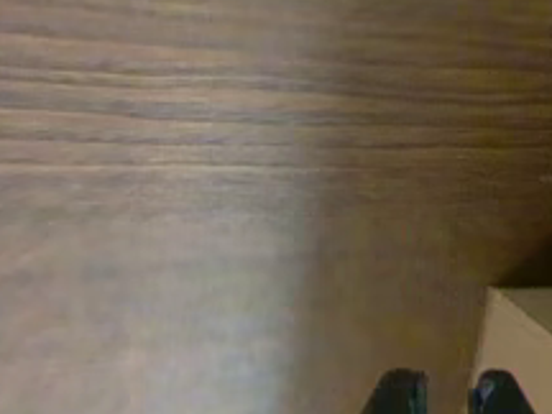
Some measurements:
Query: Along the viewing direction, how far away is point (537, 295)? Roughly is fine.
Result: I'd say 28cm.
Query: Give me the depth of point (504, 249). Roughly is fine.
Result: About 29cm from the camera.
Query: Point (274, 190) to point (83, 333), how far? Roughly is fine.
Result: It's about 7cm.
